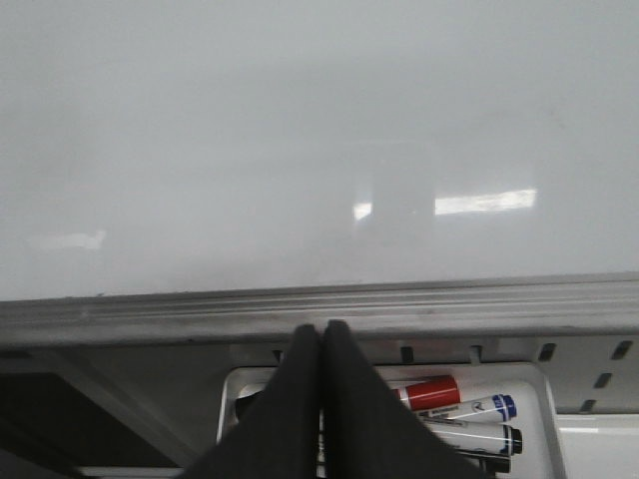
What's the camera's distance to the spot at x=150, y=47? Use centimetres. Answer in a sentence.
The distance between the lens and the spot at x=150, y=47 is 18.0 cm.

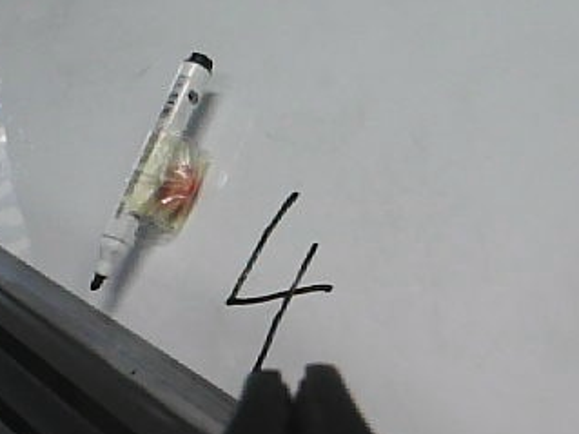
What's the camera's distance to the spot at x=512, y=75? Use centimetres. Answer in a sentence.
The distance between the lens and the spot at x=512, y=75 is 35.9 cm.

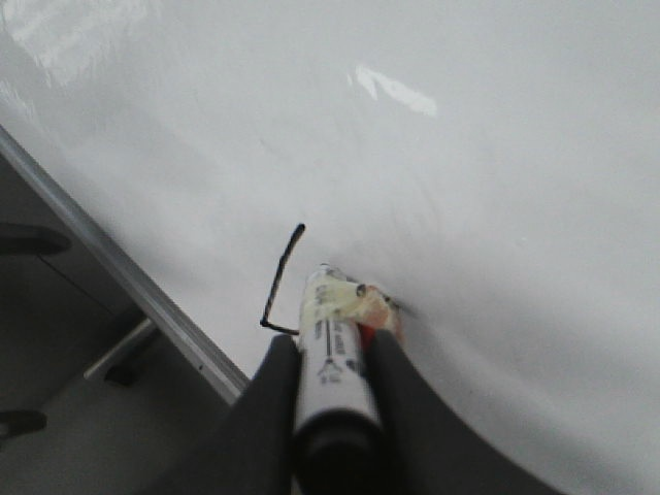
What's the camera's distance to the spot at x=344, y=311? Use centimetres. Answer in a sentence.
The distance between the lens and the spot at x=344, y=311 is 11.7 cm.

